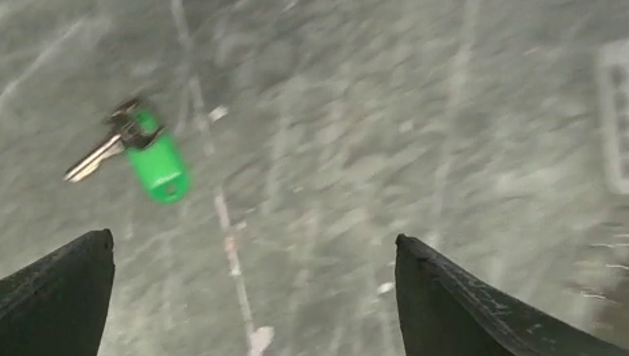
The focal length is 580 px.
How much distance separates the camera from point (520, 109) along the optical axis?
37.1 cm

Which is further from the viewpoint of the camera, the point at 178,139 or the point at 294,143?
the point at 294,143

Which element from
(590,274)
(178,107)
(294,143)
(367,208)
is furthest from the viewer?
(590,274)

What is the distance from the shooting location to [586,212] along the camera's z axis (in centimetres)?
40.0

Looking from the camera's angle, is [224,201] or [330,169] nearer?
[224,201]

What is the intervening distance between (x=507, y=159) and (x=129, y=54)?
23.4 cm

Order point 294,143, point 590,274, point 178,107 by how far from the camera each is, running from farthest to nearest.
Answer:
point 590,274
point 294,143
point 178,107

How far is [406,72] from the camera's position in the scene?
0.338 m

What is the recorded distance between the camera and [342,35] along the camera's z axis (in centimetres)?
32.0

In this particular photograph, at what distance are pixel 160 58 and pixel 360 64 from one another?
0.110 m

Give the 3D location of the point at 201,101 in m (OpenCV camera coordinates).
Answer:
(-0.058, -0.039, 0.295)

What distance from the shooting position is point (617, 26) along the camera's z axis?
39.3cm

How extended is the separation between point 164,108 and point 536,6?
23.7 centimetres

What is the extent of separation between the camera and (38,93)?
0.265 m

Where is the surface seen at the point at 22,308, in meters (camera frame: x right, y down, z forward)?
(-0.048, 0.021, 0.093)

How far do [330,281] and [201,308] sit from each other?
75 mm

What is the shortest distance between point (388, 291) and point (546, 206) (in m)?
0.123

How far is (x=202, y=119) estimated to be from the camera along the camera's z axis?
0.972 ft

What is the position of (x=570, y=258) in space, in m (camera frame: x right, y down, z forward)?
(0.171, 0.053, 0.399)

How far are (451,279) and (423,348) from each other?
0.067 ft

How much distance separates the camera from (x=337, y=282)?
1.102ft

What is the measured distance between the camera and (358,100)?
32.8 cm

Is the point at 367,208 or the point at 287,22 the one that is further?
the point at 367,208
